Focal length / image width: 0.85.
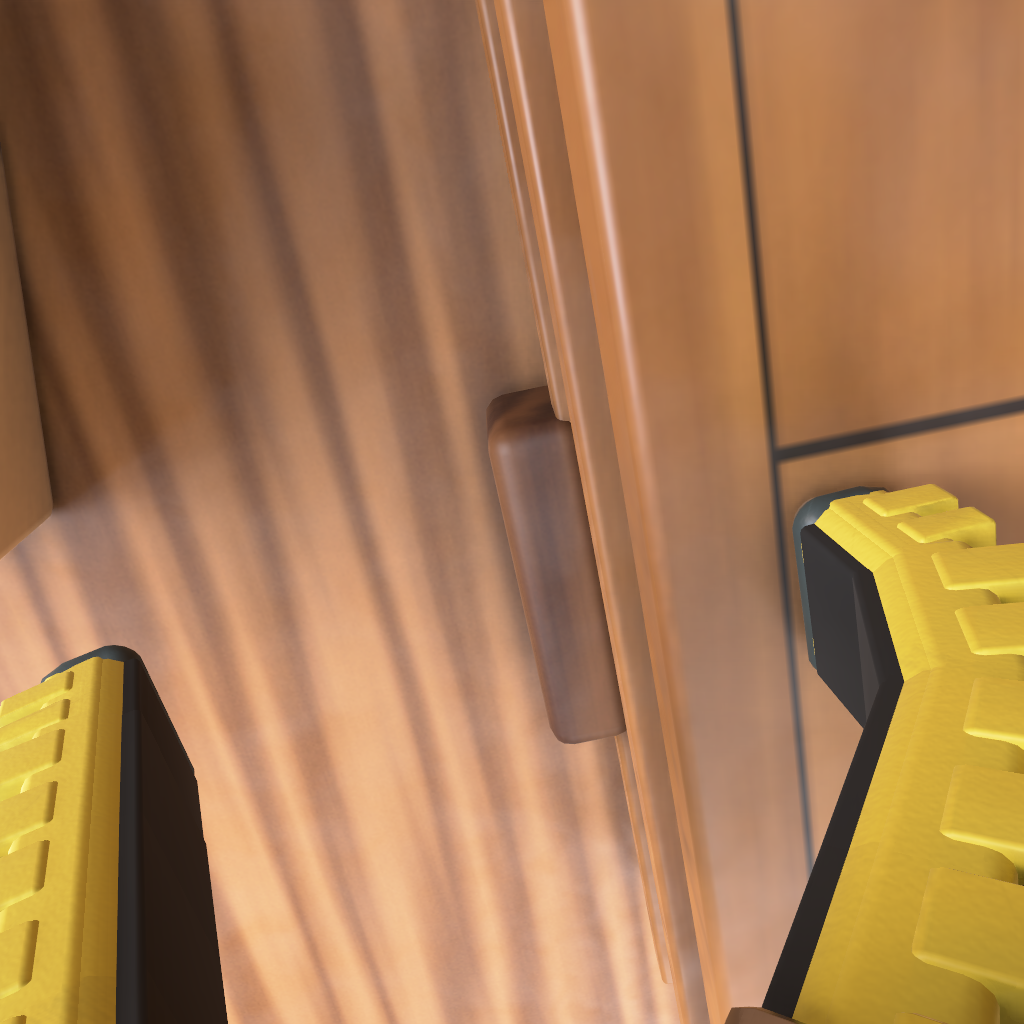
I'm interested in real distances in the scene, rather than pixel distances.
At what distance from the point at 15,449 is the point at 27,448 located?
0.42 inches

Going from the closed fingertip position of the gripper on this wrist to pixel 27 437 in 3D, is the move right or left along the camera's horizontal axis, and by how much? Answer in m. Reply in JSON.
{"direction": "left", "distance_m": 0.212}

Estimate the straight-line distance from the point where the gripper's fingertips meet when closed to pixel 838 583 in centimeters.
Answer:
5.4

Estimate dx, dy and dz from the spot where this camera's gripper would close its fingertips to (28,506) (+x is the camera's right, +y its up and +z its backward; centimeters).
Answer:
(-21.4, 2.4, -25.5)

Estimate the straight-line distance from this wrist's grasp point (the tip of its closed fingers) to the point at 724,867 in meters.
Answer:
0.061

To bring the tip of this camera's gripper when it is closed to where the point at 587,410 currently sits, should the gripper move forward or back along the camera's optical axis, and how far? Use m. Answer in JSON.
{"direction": "forward", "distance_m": 0.099}

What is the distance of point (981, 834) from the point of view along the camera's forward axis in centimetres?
6.6

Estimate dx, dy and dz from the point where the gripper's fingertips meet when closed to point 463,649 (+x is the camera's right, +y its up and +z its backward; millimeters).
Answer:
(-22, -52, -328)

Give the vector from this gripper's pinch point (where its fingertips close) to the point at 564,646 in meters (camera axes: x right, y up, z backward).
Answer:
(0.027, -0.039, -0.249)

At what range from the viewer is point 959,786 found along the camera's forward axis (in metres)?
0.071

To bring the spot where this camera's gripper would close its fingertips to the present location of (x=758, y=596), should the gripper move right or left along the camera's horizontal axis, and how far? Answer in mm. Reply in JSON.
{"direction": "right", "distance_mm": 42}

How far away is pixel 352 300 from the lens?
1.298 feet

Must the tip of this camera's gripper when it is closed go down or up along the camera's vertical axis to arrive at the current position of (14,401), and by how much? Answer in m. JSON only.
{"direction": "up", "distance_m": 0.069}

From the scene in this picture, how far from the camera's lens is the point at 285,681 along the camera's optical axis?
0.469 m

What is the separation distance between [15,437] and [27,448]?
0.012 metres

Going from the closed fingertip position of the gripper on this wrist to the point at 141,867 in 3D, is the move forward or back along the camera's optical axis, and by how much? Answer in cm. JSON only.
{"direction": "back", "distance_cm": 4.8}

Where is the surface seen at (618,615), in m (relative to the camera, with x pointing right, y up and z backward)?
(0.032, -0.031, -0.263)

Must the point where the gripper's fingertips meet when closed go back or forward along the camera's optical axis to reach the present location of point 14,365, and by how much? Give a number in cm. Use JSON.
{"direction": "forward", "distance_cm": 23.8}

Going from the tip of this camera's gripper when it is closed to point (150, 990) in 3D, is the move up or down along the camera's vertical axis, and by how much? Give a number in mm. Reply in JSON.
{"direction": "down", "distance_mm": 21}

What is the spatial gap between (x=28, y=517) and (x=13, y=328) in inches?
3.29
